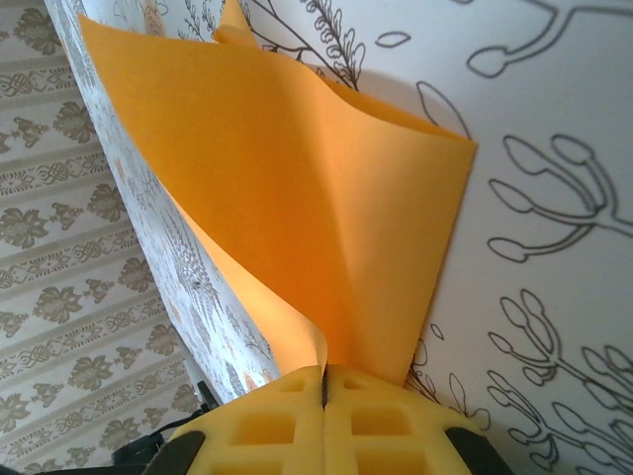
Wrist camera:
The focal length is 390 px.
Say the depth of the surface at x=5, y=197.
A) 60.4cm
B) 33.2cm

A) 60.4cm

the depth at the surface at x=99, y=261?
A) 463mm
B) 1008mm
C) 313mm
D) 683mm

D) 683mm

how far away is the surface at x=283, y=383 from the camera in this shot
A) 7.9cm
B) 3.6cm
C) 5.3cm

A) 7.9cm

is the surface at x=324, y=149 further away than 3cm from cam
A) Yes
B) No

A) Yes

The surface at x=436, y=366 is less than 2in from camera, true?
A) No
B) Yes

A) No

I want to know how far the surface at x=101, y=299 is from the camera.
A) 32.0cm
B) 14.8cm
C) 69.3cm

C) 69.3cm

